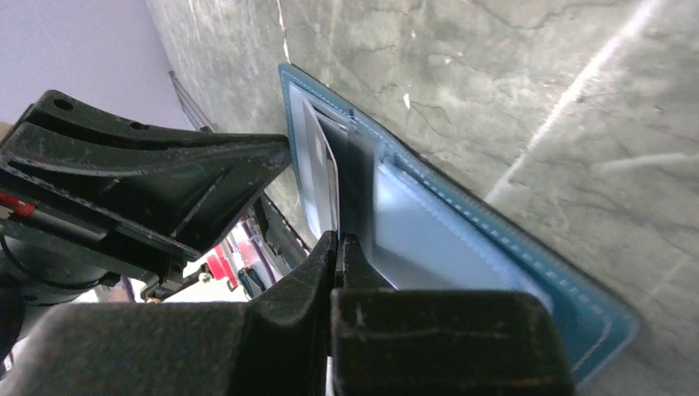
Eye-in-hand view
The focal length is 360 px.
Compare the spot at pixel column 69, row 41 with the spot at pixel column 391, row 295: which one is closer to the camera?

the spot at pixel column 391, row 295

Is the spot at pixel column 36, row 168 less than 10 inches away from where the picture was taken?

yes

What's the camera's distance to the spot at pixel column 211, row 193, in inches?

approximately 7.7 inches

